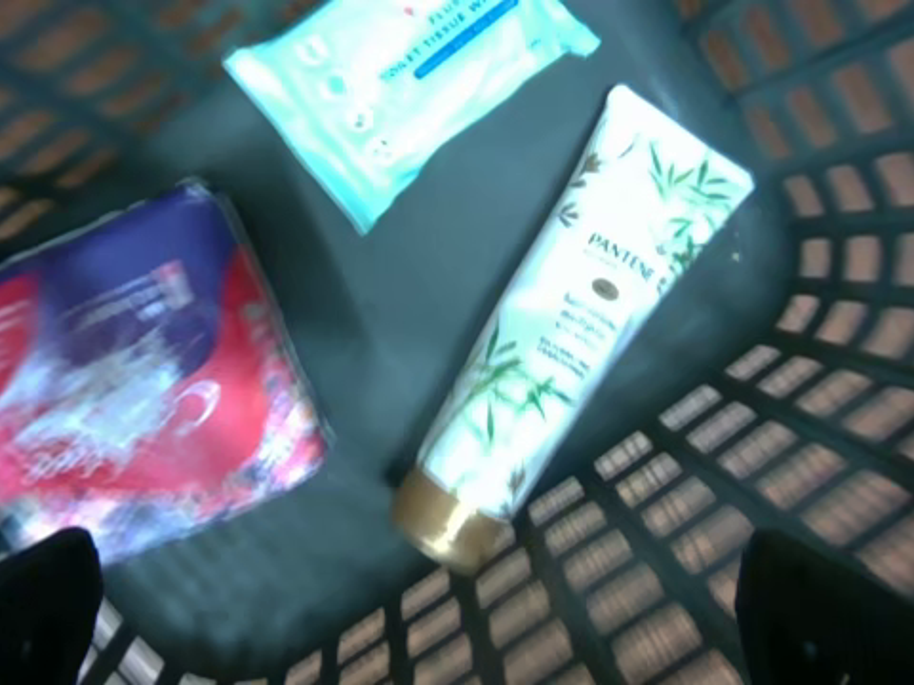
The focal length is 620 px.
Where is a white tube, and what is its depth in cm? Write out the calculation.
Pixel: (655, 193)
Edge pixels: (440, 485), (688, 131)
Span in the image = √((688 - 440)² + (485 - 131)²) = 432 px
Actual span ≈ 18.2 cm
Distance from the camera = focal length · actual span / span in the image = 620 · 18.2 / 432 = 26.1 cm
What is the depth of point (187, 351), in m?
0.224
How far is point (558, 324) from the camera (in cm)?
24.8
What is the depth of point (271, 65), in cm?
24.1
